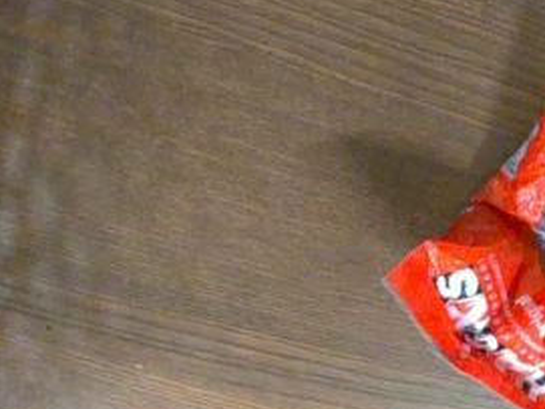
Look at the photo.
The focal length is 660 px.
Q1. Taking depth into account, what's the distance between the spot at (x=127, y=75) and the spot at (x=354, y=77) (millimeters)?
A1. 115

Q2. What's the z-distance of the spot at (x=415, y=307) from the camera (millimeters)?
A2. 294

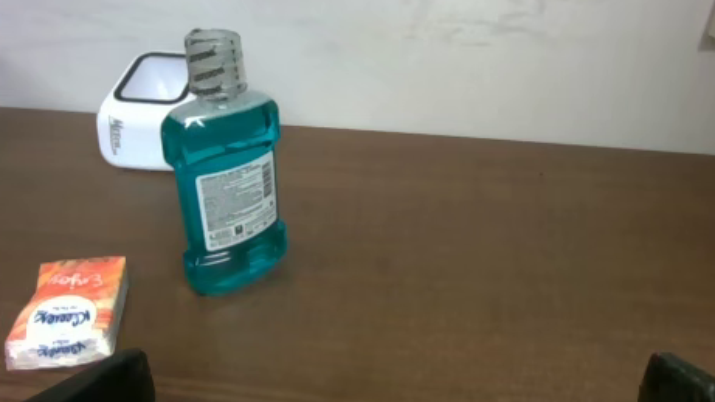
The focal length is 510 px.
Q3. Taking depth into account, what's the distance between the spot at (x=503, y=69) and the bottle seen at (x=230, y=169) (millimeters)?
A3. 390

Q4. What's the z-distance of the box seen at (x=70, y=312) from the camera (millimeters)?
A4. 304

